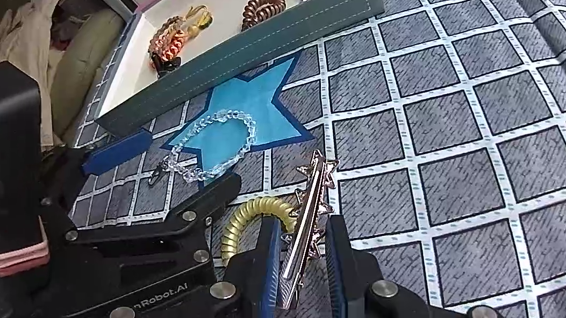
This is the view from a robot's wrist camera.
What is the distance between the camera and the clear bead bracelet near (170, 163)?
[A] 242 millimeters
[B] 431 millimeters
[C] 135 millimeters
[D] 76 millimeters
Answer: [A]
